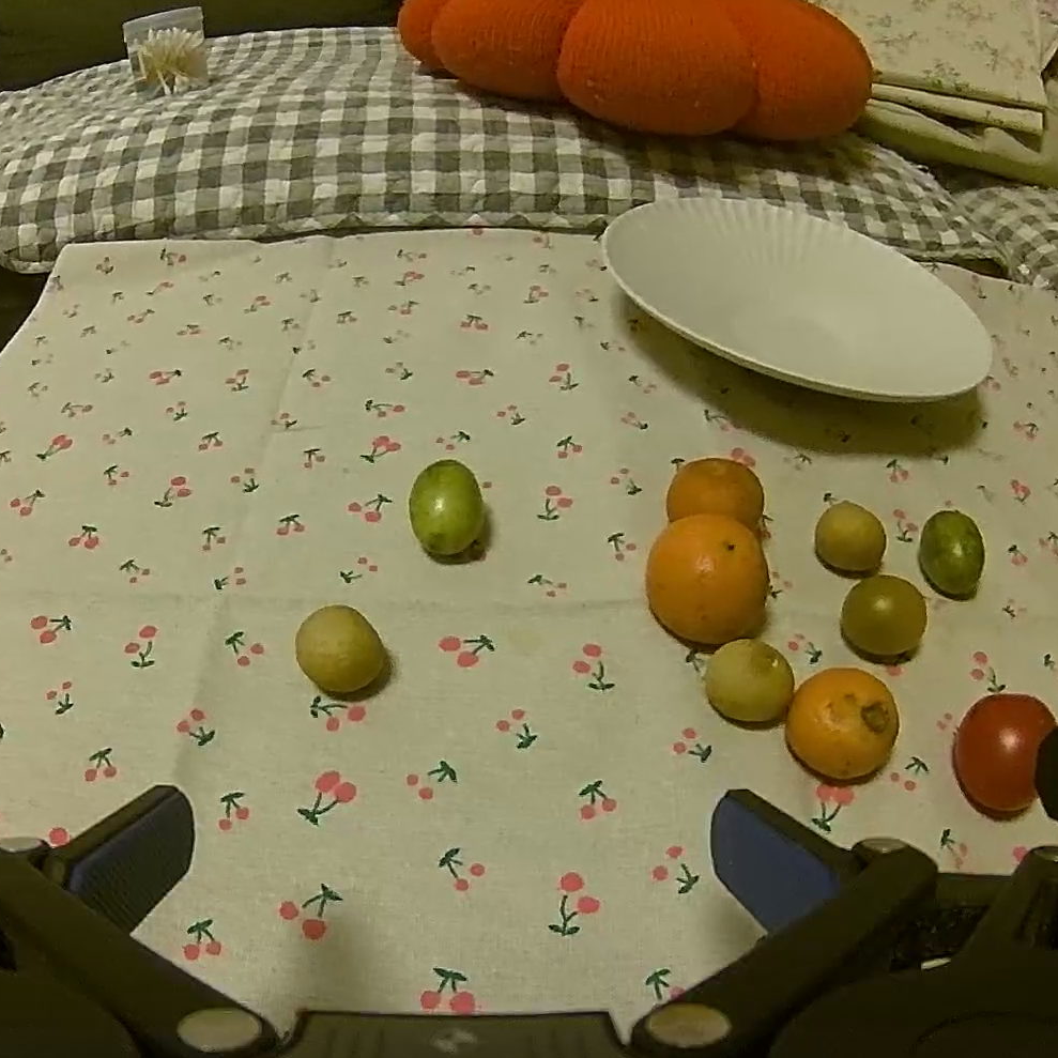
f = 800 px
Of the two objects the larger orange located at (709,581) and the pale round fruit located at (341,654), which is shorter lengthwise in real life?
the pale round fruit
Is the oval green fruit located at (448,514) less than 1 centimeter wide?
nope
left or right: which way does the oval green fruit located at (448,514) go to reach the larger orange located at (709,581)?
right
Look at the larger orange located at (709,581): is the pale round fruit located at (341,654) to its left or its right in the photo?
left
